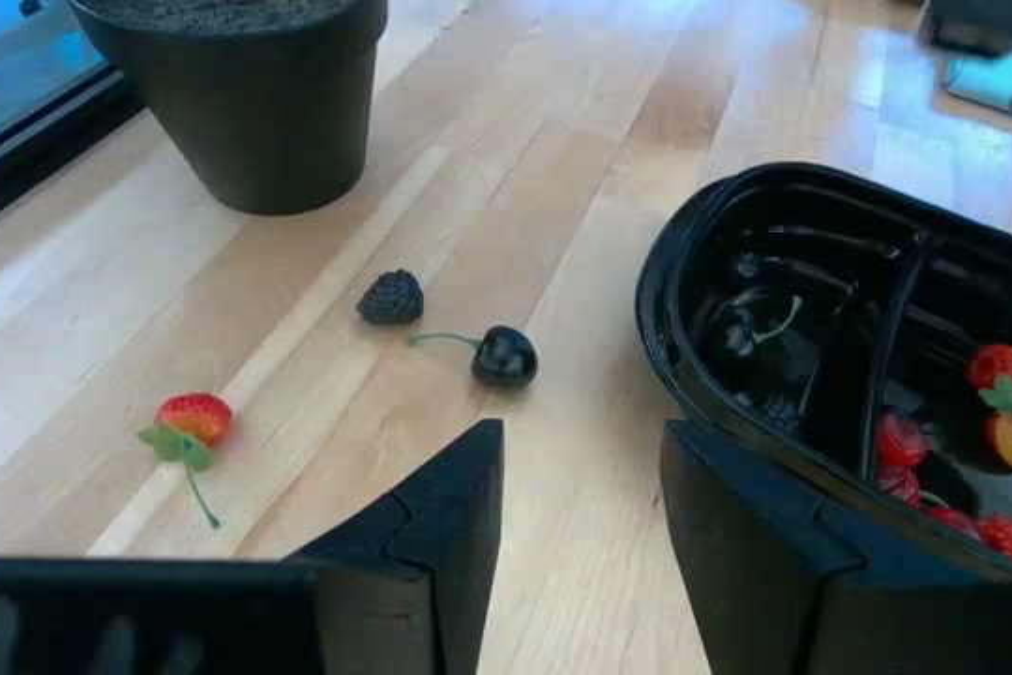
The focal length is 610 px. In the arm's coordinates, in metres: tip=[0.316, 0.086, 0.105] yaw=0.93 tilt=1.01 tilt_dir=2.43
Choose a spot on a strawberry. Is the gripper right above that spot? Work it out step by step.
Strawberry: at (192, 422)
Spot straight below the gripper: (510, 612)
Offset right in the picture ≈ -0.112 m
Offset up in the picture ≈ 0.053 m
Picture right, in the arm's axes = (cos(yaw), sin(yaw)) = (cos(0.93), sin(0.93)) = (0.598, 0.802)
Picture up, in the arm's axes = (-sin(yaw), cos(yaw)) = (-0.802, 0.598)
Move = offset right · picture right + offset up · picture up = -0.112 · (0.598, 0.802) + 0.053 · (-0.802, 0.598) = (-0.109, -0.058) m
Target = tip + move = (0.316, 0.086) + (-0.109, -0.058) = (0.207, 0.028) m
Length of the move = √((-0.109)² + (-0.058)²) = 0.123 m
Lined up (within 0.02 m)? 0.123 ≥ 0.02, so no
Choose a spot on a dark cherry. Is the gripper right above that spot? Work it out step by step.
Dark cherry: at (505, 353)
Spot straight below the gripper: (510, 612)
Offset right in the picture ≈ -0.006 m
Offset up in the picture ≈ 0.088 m
Picture right, in the arm's axes = (cos(yaw), sin(yaw)) = (cos(0.93), sin(0.93)) = (0.598, 0.802)
Picture up, in the arm's axes = (-sin(yaw), cos(yaw)) = (-0.802, 0.598)
Move = offset right · picture right + offset up · picture up = -0.006 · (0.598, 0.802) + 0.088 · (-0.802, 0.598) = (-0.074, 0.048) m
Target = tip + move = (0.316, 0.086) + (-0.074, 0.048) = (0.242, 0.134) m
Length of the move = √((-0.074)² + 0.048²) = 0.088 m
Lined up (within 0.02 m)? 0.088 ≥ 0.02, so no
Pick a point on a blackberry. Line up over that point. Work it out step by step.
Blackberry: at (392, 297)
Spot straight below the gripper: (510, 612)
Offset right in the picture ≈ -0.052 m
Offset up in the picture ≈ 0.115 m
Picture right, in the arm's axes = (cos(yaw), sin(yaw)) = (cos(0.93), sin(0.93)) = (0.598, 0.802)
Picture up, in the arm's axes = (-sin(yaw), cos(yaw)) = (-0.802, 0.598)
Move = offset right · picture right + offset up · picture up = -0.052 · (0.598, 0.802) + 0.115 · (-0.802, 0.598) = (-0.123, 0.027) m
Target = tip + move = (0.316, 0.086) + (-0.123, 0.027) = (0.193, 0.113) m
Length of the move = √((-0.123)² + 0.027²) = 0.126 m
Lined up before the move (within 0.02 m)? 0.126 ≥ 0.02, so no
